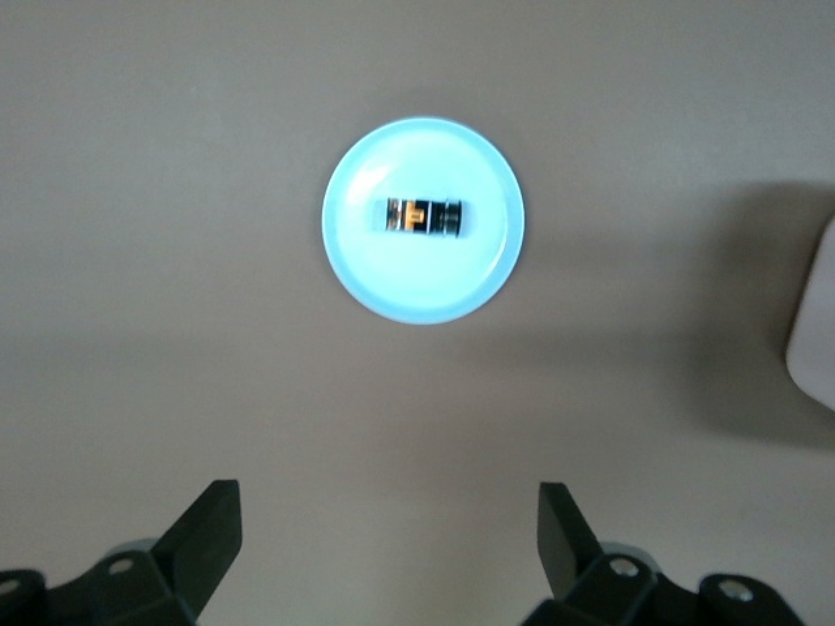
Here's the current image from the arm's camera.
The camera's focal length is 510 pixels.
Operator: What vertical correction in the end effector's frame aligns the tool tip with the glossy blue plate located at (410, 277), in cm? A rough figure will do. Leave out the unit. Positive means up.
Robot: 7
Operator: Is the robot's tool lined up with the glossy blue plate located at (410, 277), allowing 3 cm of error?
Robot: No.
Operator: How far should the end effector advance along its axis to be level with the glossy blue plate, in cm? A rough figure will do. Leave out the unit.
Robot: 33
